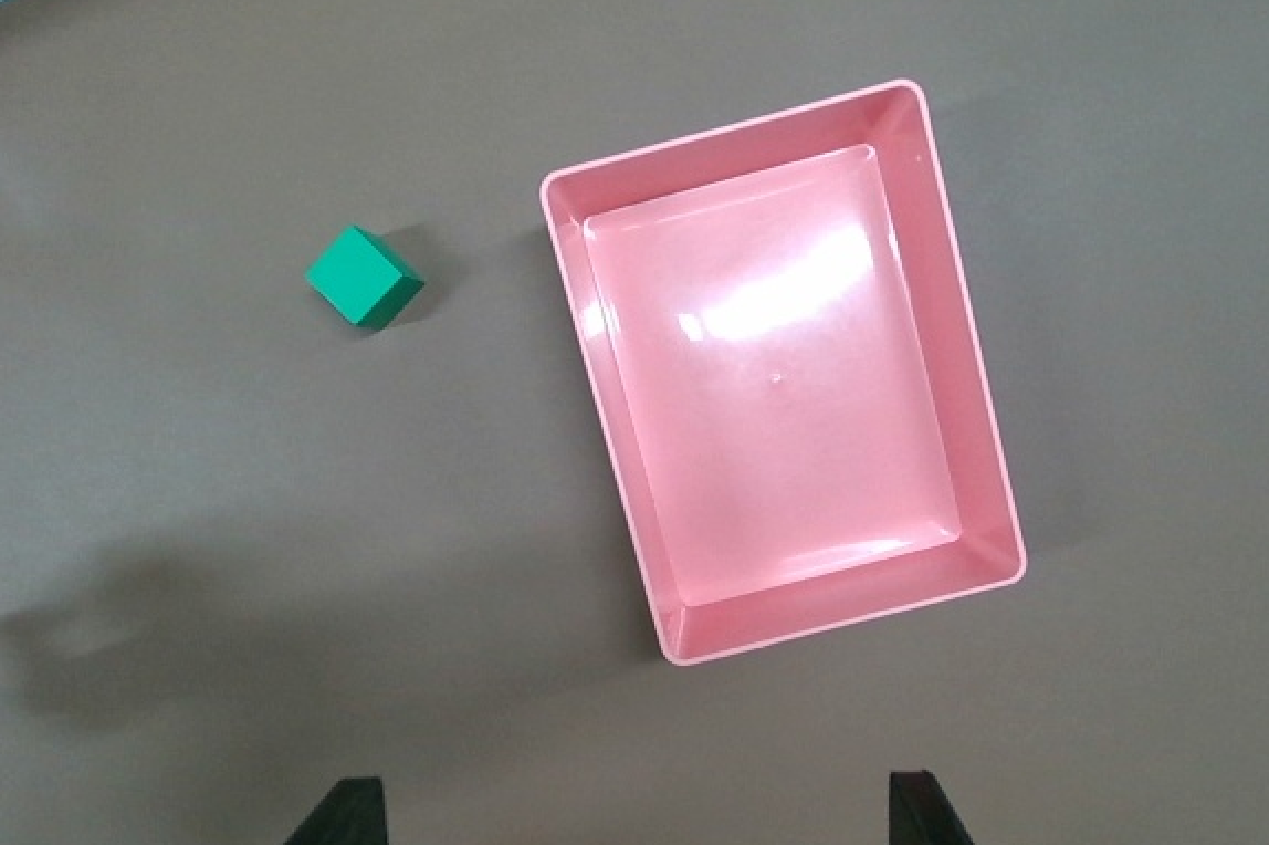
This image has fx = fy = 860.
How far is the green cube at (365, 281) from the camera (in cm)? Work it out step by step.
Actual size ~ 6.0 cm
Opposite edges: (330, 248), (398, 311)
Size in pixels = sqrt((398 - 330)**2 + (311 - 248)**2) = 93 px
Depth = focal length * actual size / size in pixels = 860 * 6.0 / 93 = 55.5 cm
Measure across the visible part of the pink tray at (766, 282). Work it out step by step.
Actual size ~ 32.6 cm
Opposite edges: (727, 129), (852, 620)
Size in pixels = sqrt((852 - 727)**2 + (620 - 129)**2) = 507 px
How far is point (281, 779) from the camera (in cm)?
67.2
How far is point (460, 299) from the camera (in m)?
0.63
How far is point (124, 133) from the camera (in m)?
0.62
